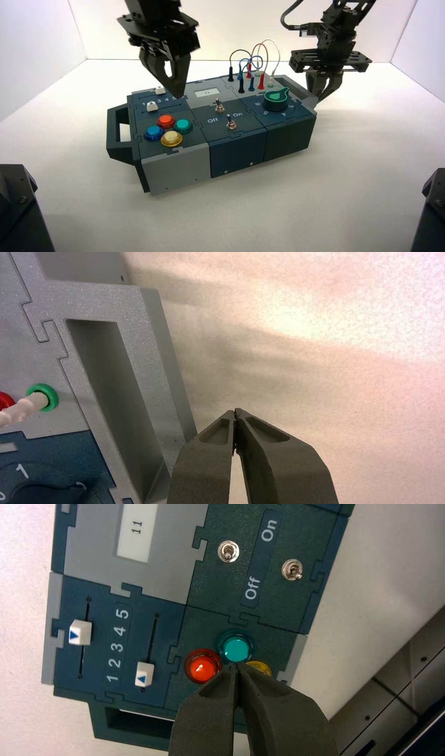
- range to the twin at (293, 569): 7.4 inches
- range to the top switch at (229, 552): 7.2 inches
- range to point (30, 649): 11.2 inches
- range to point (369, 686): 14.9 inches
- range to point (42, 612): 10.8 inches
